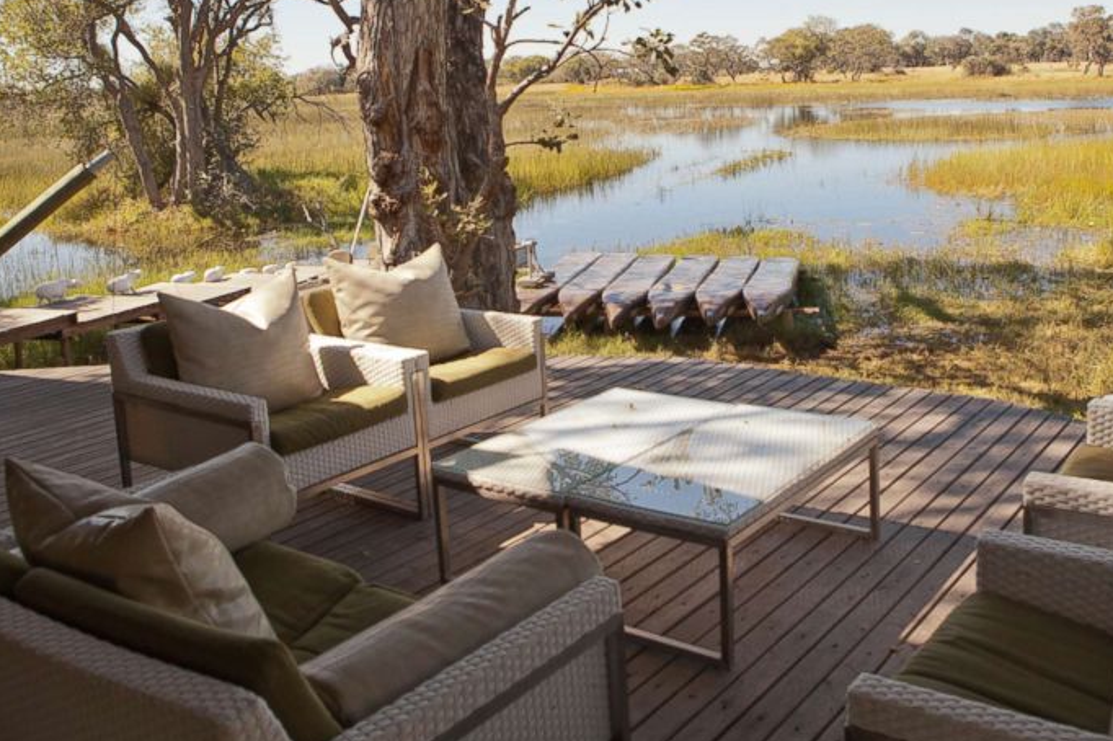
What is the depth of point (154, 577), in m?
1.521
